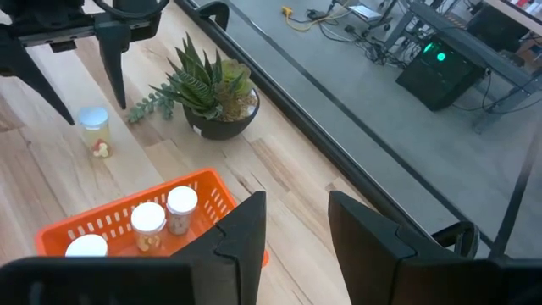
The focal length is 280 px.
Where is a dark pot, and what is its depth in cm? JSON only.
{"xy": [213, 130], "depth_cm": 34.8}
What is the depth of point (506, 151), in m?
2.470
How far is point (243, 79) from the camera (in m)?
0.352
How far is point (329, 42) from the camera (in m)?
2.650
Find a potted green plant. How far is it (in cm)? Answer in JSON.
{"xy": [212, 87], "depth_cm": 30.7}
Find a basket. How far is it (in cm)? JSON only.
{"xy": [104, 221], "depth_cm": 23.7}
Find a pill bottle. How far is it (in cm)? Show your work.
Location: (181, 203)
Endpoints: (166, 205), (191, 214)
Size in pixels = sqrt((191 - 166)^2 + (214 - 205)^2) = 27 px
Real size ≈ 2.3 cm
Depth = focal length * real size / size in pixels = 280 * 2.3 / 27 = 23.9 cm
